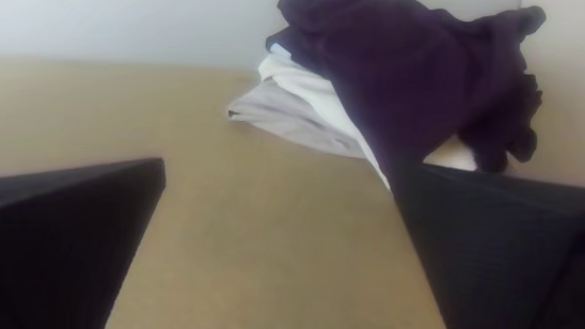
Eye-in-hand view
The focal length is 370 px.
camera to the spot at (59, 153) distance pls
Around 32.5 centimeters

Is it the spot at (344, 200) or the spot at (207, 307) that's closer to the camera?
The spot at (207, 307)

Do you think the spot at (54, 10) or the spot at (274, 152) is closer to the camera?
The spot at (274, 152)

Which lies at a shorter distance from the camera: the spot at (200, 149) or the spot at (436, 80)?
The spot at (436, 80)

Distance from the spot at (200, 149) to the spot at (344, 200)?
Around 15.3 centimeters

